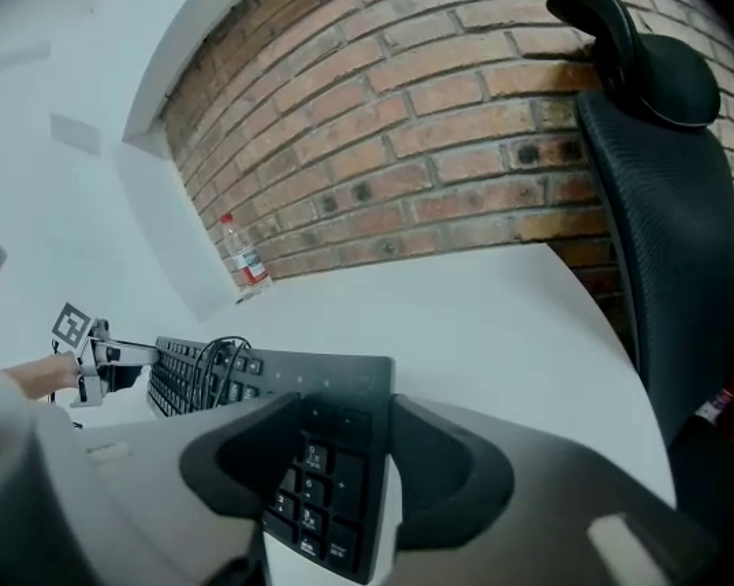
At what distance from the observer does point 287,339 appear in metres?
0.292

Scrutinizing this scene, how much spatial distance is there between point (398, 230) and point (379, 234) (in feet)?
0.132

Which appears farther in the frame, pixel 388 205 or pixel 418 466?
pixel 388 205

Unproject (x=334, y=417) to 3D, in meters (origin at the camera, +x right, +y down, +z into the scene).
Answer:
(-0.017, 0.067, 0.100)

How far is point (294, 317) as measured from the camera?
34.6 cm

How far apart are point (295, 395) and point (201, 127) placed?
70.9 cm

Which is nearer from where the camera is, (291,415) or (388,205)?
(291,415)

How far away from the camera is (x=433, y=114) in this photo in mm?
261

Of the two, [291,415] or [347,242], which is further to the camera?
[347,242]

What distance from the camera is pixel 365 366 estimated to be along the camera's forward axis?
0.346 feet

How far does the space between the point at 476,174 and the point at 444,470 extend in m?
0.375

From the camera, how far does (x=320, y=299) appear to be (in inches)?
14.83

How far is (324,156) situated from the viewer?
0.351 meters

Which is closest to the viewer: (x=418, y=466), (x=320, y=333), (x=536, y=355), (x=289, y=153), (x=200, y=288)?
(x=418, y=466)

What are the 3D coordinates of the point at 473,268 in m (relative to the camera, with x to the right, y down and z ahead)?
(0.166, -0.038, 0.306)

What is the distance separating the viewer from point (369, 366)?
105mm

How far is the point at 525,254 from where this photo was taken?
29.0 centimetres

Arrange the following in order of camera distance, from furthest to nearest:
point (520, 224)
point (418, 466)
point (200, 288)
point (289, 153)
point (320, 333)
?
point (200, 288) > point (289, 153) > point (520, 224) > point (320, 333) > point (418, 466)

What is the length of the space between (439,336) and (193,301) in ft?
2.416

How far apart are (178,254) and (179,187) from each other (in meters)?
0.237

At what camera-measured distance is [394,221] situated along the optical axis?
1.254ft

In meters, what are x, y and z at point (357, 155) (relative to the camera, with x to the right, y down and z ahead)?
(-0.013, -0.249, 0.334)

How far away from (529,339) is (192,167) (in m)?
0.864
